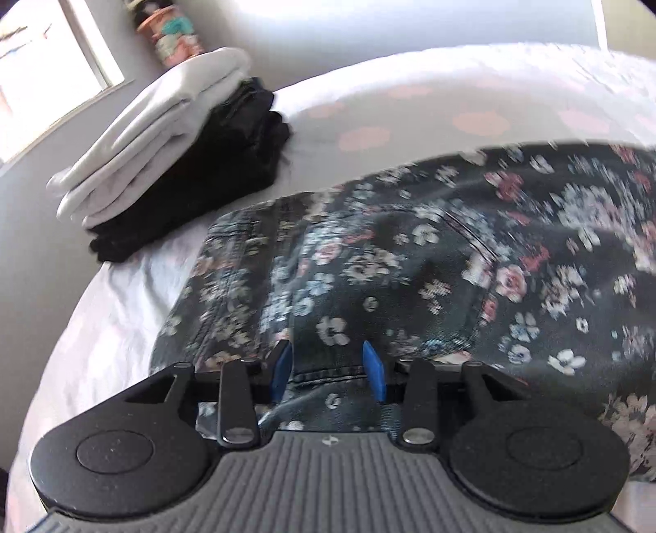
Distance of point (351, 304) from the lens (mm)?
182
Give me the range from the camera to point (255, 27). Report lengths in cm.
130.3
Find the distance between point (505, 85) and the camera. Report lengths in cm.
38.5
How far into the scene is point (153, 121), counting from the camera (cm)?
24.0
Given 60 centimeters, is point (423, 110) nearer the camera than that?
yes
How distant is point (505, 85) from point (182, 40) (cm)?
174.9
